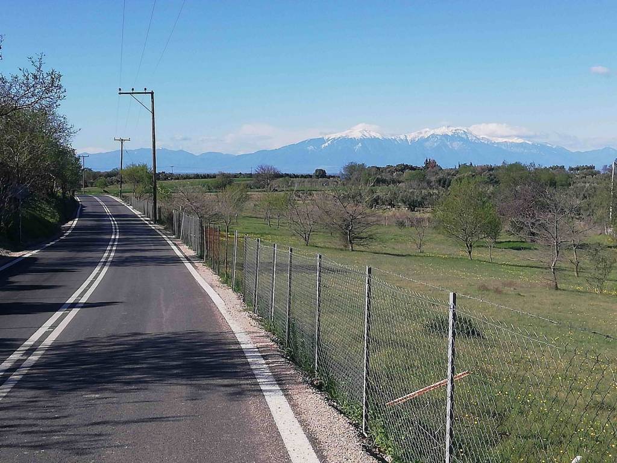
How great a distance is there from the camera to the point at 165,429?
18.9 feet

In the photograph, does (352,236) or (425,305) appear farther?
(352,236)

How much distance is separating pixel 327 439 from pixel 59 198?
6447 centimetres

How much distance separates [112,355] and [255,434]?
3.81 meters

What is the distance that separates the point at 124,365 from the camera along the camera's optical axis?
323 inches

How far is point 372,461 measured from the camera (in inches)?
201

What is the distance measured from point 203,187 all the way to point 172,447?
7533 centimetres

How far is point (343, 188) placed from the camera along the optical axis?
59375 millimetres

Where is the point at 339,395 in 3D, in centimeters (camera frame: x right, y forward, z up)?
(33, 684, -176)

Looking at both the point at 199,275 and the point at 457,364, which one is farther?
the point at 199,275

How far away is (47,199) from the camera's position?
5406 cm

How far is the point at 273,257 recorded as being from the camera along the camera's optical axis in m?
10.4

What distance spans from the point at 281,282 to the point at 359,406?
11231 mm

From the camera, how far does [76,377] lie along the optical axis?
758cm

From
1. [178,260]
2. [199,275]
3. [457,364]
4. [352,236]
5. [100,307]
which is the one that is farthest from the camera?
[352,236]

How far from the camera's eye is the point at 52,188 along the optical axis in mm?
57906

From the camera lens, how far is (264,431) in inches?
226

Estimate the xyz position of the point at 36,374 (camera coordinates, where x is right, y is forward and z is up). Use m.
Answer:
(-3.29, 7.73, -1.72)

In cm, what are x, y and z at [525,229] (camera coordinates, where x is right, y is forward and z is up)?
(1878, 5544, 18)

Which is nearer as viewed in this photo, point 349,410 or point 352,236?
point 349,410

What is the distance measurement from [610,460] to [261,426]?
3.02 m

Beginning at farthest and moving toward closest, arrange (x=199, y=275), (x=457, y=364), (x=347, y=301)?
(x=199, y=275) → (x=457, y=364) → (x=347, y=301)

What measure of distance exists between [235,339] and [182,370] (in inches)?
76.2
